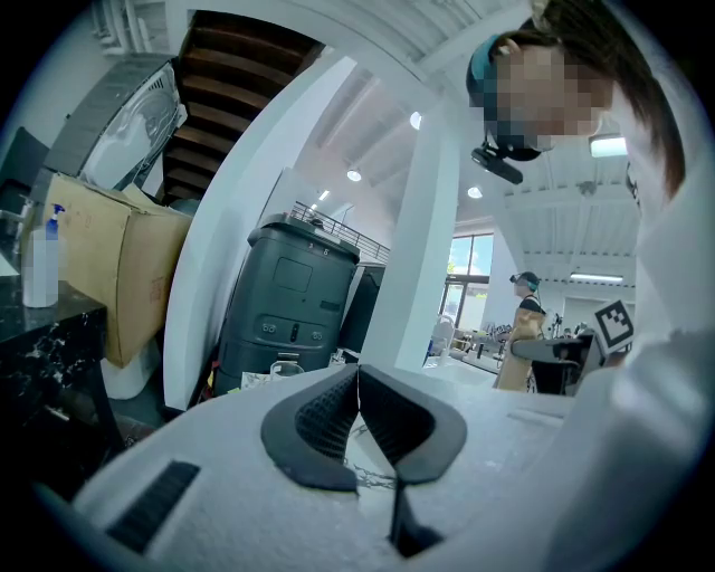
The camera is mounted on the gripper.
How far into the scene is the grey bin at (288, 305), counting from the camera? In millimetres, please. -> Roughly 710 millimetres from the viewpoint.
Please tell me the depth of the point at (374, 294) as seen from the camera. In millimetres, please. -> About 1105 millimetres from the camera.
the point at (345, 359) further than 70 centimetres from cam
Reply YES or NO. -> YES
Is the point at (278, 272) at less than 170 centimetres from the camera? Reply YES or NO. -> YES
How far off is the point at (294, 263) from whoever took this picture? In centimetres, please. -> 71.4 centimetres.
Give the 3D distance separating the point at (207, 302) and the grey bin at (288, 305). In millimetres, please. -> Straight line: 405 millimetres.
